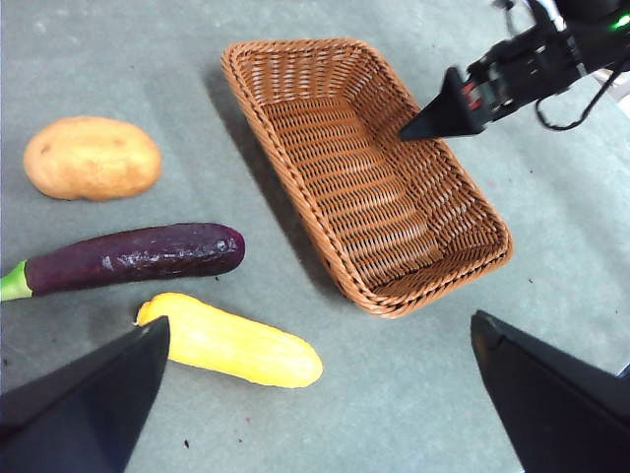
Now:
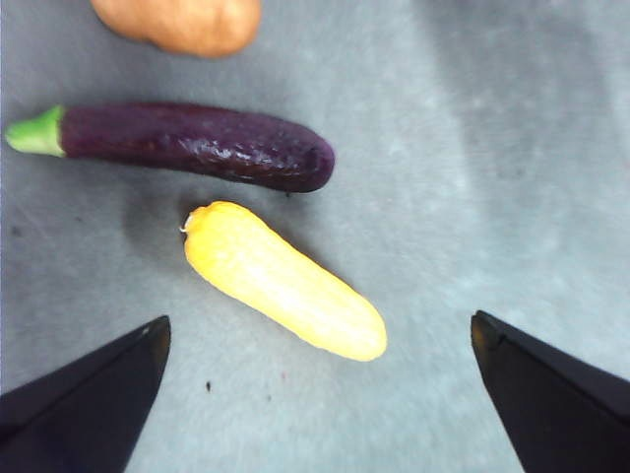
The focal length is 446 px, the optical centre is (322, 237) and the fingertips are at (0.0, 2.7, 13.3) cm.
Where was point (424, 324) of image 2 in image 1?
[356, 347]
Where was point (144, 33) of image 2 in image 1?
[76, 193]
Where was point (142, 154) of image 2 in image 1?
[92, 276]
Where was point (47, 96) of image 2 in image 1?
[12, 257]
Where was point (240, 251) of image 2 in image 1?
[182, 324]
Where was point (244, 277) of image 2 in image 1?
[189, 343]
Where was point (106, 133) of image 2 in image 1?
[62, 269]
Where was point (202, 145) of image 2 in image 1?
[136, 257]
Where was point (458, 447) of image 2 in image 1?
[414, 440]
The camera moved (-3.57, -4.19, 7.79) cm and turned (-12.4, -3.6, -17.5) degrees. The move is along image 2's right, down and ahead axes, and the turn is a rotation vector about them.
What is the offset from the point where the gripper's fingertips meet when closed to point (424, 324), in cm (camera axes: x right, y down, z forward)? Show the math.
Same point in image 1: (356, 347)
Lens distortion: small
With the camera's turn undone = (356, 347) rotated by (12.4, 3.6, 17.5) degrees = (363, 259)
Parallax in y = 259 - 324 = -65 px
Pixels from centre = 259 - 237 = 22 px
Depth = (focal length · move down - pixels from centre · move ahead) / parallax = (446 · (-4.19) - 22 · 7.79) / (-65) = (-1868.74 - 171.38) / (-65) = -2040.12 / (-65) = 31.4 cm
Right of the camera = (x - centre x) · depth / focal length = (424 - 322) · 31.4 / 446 = 7.2 cm
Down from the camera = (y - centre y) · depth / focal length = (324 - 237) · 31.4 / 446 = 6.1 cm
From the fingertips = (right, down, depth) - fingertips = (7.2, 6.1, 31.4) - (0.0, 2.7, 13.3) = (7.2, 3.4, 18.1) cm
Between the fingers? no
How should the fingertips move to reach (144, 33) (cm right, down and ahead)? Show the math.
Same point in image 1: (76, 193)
Lens distortion: small
With the camera's turn undone = (76, 193) rotated by (12.4, 3.6, 17.5) degrees = (137, 24)
Parallax in y = 24 - 33 = -9 px, too small to triangulate
Estimated depth ≈ 25.2 cm
Right of the camera = (x - centre x) · depth / focal length = (144 - 322) · 25.2 / 446 = -10.1 cm
Down from the camera = (y - centre y) · depth / focal length = (33 - 237) · 25.2 / 446 = -11.5 cm
From the fingertips = (right, down, depth) - fingertips = (-10.1, -11.5, 25.2) - (0.0, 2.7, 13.3) = (-10.1, -14.2, 11.9) cm
Between the fingers? no
